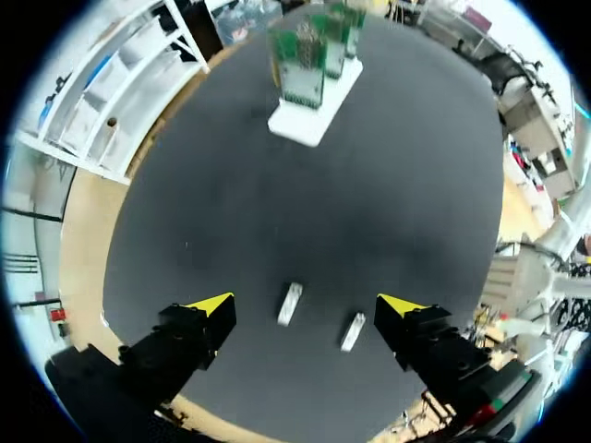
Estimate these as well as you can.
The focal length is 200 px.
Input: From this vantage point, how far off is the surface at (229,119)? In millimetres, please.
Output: 266 mm
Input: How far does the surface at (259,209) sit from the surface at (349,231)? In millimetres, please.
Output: 120 mm
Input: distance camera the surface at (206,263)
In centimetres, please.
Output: 24.2 cm
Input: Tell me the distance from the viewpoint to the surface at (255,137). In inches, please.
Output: 10.3 in
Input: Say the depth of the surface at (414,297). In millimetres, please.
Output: 233 mm
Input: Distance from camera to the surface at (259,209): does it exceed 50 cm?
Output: no
